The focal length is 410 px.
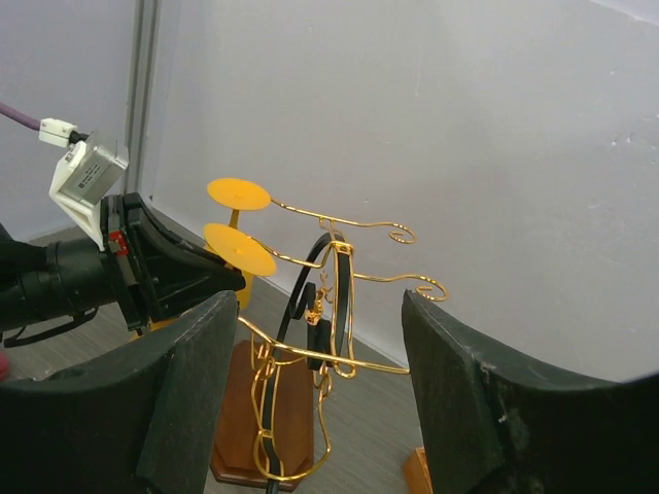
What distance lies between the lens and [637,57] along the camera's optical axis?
45.8 centimetres

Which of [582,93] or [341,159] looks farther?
[341,159]

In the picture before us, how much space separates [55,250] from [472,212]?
51.9 centimetres

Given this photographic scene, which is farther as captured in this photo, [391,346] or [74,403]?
[391,346]

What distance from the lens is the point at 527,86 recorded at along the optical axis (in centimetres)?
51.4

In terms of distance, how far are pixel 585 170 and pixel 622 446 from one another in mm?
576

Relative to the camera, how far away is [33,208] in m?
0.71

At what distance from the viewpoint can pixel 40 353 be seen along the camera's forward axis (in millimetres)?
510

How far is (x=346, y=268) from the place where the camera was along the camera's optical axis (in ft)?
1.22

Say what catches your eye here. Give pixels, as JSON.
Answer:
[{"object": "wine glass rack", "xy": [269, 404]}]

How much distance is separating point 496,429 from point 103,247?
0.937 feet

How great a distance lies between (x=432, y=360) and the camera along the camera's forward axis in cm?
10.8

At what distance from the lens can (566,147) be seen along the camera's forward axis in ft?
1.70

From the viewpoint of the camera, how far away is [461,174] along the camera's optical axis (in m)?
0.58

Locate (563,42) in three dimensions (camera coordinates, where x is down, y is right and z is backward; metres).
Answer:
(-0.252, 0.290, -0.483)

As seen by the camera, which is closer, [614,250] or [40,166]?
[614,250]

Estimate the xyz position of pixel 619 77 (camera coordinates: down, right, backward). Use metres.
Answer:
(-0.205, 0.348, -0.471)

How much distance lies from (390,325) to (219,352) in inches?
24.71
